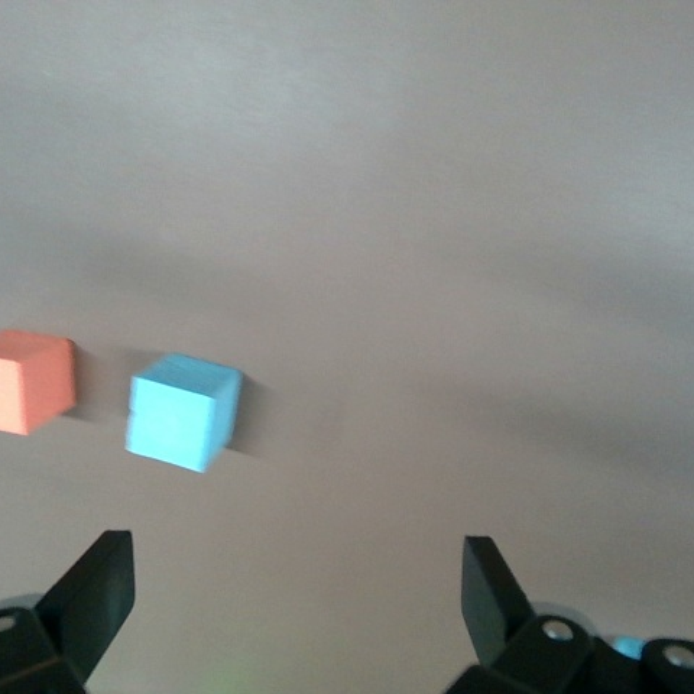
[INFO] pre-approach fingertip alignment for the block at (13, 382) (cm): 22.5 left, 1.9 up
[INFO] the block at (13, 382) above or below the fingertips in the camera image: above
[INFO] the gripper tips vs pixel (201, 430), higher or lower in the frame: lower
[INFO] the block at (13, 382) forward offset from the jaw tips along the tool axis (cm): 24.7
